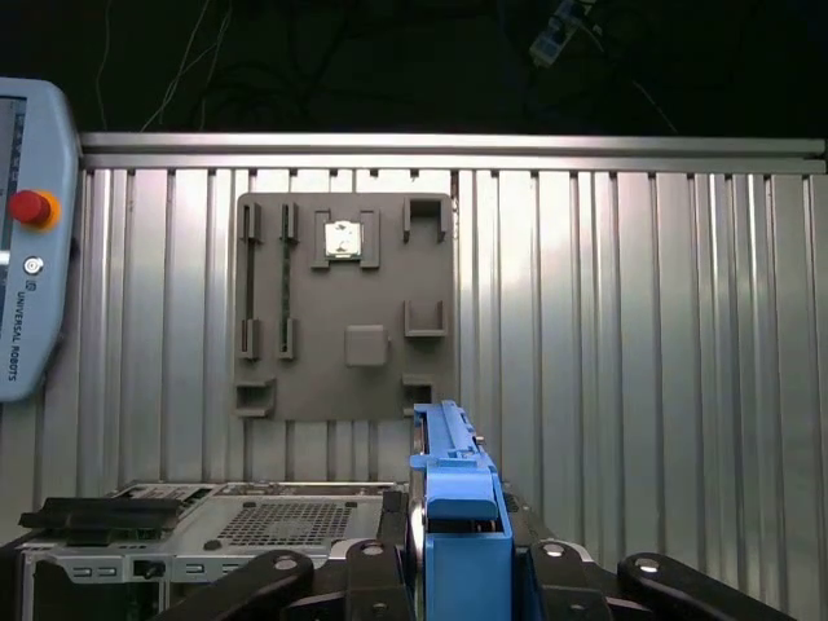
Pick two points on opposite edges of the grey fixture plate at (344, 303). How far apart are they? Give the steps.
Actual size ~ 21.6 cm
Edge pixels: (344, 193), (344, 419)
Apparent size = 419 - 193 = 226 px
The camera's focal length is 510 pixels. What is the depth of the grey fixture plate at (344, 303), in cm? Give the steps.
Depth = focal length * actual size / apparent size = 510 * 21.6 / 226 = 48.7 cm
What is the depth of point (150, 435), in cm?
48.7
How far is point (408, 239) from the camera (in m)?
0.493
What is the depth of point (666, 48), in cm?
139.0
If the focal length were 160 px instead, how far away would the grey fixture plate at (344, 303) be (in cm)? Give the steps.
Depth = focal length * actual size / apparent size = 160 * 21.6 / 226 = 15.3 cm
